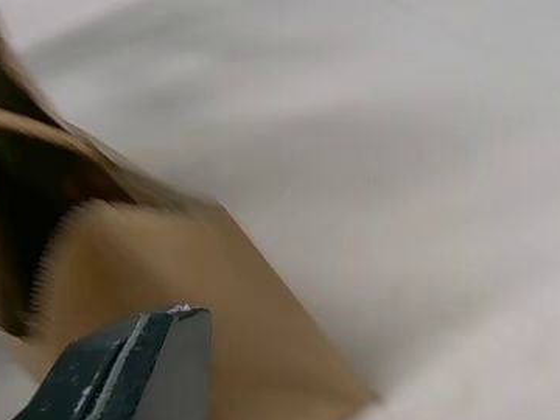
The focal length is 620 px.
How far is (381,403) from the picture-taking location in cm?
26.0

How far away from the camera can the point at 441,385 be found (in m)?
0.26

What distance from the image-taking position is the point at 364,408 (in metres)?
0.26

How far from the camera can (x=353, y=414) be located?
0.26 metres

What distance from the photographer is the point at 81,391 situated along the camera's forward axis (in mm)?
68

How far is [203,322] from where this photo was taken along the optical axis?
0.317 feet

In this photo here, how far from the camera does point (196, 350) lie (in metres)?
0.09

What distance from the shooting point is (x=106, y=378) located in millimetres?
70

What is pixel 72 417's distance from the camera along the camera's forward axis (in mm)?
64
